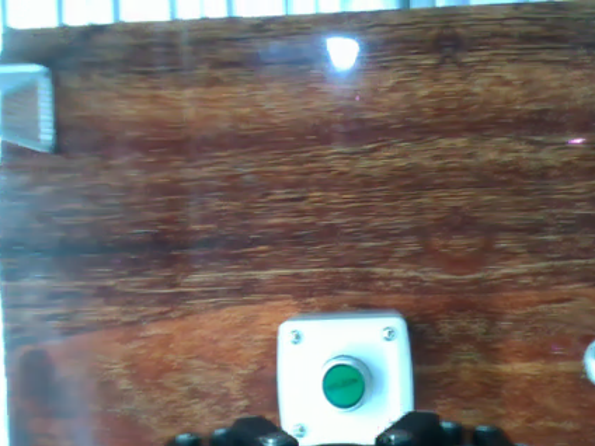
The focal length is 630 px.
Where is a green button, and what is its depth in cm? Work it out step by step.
Pixel: (341, 380)
Edge pixels: (344, 365), (344, 408)
Span in the image = 408 − 365 = 43 px
Actual span ≈ 2.3 cm
Distance = focal length × actual span ÷ span in the image = 630 × 2.3 ÷ 43 = 33.7 cm
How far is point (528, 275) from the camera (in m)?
0.417
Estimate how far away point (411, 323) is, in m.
0.420
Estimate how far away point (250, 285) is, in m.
0.427
